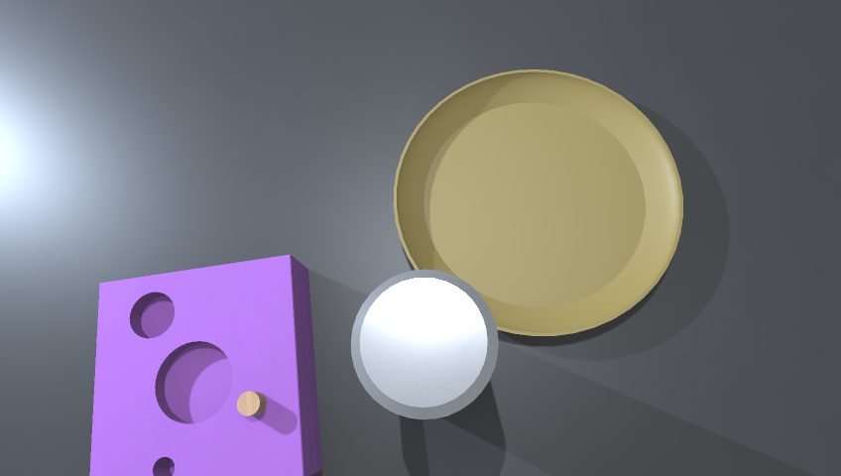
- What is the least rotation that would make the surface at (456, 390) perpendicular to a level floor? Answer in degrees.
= 89
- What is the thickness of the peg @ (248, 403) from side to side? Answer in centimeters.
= 1.2
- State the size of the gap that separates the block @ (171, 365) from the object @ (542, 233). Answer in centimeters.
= 6.2
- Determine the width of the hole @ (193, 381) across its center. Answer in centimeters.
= 4.3
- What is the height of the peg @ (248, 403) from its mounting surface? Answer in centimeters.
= 1.0
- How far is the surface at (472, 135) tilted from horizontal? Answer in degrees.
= 0
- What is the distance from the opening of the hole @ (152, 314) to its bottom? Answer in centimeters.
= 1.1
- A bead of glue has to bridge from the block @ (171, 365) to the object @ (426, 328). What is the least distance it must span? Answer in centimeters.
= 4.8
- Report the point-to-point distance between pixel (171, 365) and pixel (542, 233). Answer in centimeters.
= 23.1
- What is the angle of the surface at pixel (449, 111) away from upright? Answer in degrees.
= 56
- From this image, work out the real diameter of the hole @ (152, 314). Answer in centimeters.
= 2.6
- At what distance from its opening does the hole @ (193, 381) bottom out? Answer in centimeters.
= 0.9
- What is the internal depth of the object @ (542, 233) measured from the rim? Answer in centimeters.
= 1.1
